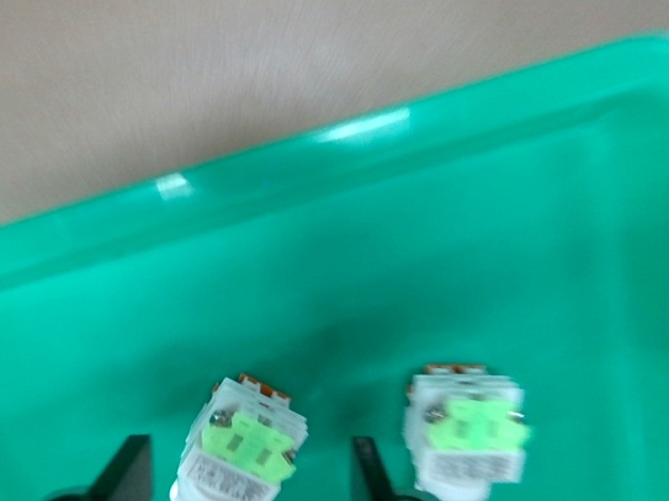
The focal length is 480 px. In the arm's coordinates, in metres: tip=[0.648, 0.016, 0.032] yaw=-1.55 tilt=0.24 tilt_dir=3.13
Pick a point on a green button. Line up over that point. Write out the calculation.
Green button: pixel (239, 452)
Spot straight below the gripper: (251, 457)
Gap right in the picture: about -0.004 m
Gap up in the picture: about 0.003 m
Picture right, in the arm's axes = (cos(yaw), sin(yaw)) = (cos(-1.55), sin(-1.55)) = (0.021, -1.000)
Picture up, in the arm's axes = (-sin(yaw), cos(yaw)) = (1.000, 0.021)
Move = gap right * picture right + gap up * picture up = -0.004 * (0.021, -1.000) + 0.003 * (1.000, 0.021) = (0.003, 0.004) m
New position = tip + move = (0.648, 0.016) + (0.003, 0.004) = (0.651, 0.020) m
Length of the move = sqrt(0.003^2 + 0.004^2) = 0.005 m
Lined up before the move (within 0.02 m)? 0.005 < 0.02, so yes
